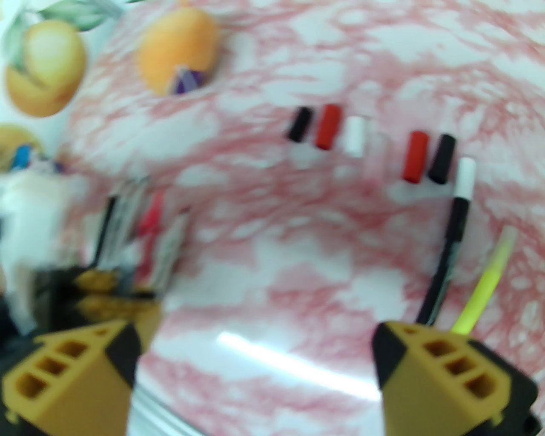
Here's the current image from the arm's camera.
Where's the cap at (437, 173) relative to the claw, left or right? right
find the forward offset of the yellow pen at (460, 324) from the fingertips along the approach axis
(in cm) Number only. 2.9
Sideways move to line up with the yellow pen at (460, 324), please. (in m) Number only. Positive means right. +0.138
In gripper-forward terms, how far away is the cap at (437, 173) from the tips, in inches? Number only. 4.1
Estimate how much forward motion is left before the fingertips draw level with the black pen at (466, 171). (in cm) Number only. 9.5
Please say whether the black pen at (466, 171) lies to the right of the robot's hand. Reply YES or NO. YES
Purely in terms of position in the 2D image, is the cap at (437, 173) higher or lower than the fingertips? higher
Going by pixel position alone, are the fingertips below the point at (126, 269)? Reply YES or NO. YES
